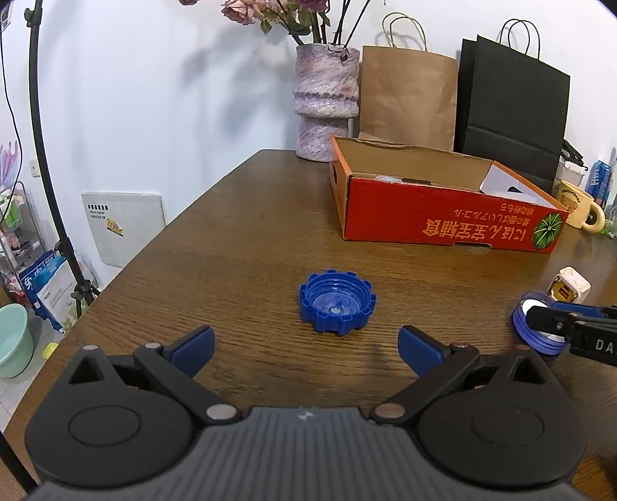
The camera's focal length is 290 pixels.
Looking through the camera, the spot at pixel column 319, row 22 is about 18.6 inches away.
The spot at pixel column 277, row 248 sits 11.2 inches from the camera.
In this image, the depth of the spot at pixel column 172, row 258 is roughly 10.3 inches.
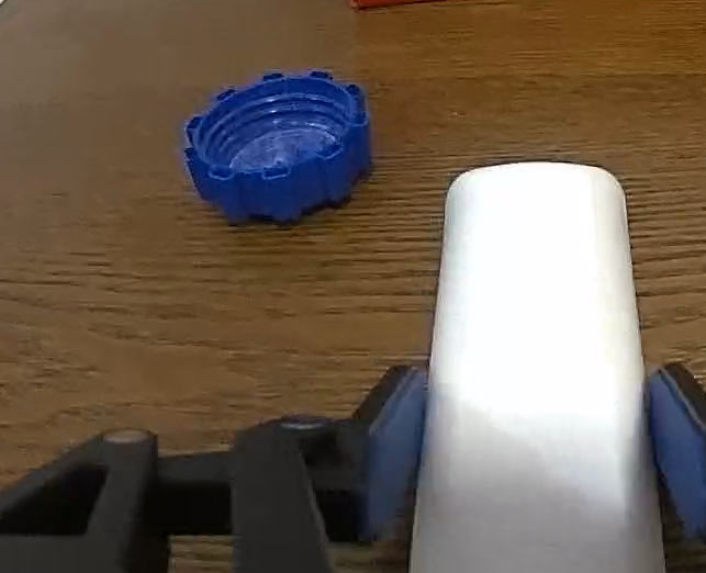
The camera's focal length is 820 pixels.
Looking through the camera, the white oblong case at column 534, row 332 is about 6.0 inches away.
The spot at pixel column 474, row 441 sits 5.4 inches from the camera.
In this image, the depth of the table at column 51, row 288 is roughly 8.9 inches.
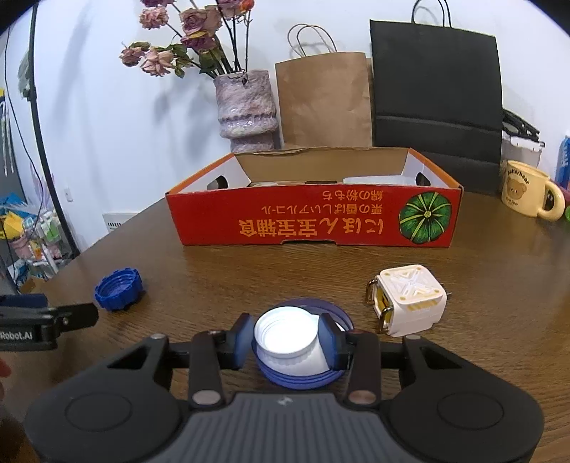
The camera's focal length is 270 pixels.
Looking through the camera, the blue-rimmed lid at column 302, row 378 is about 5.0 inches away.
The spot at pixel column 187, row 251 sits 12.0 inches from the camera.
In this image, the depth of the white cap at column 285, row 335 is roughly 5.1 inches.
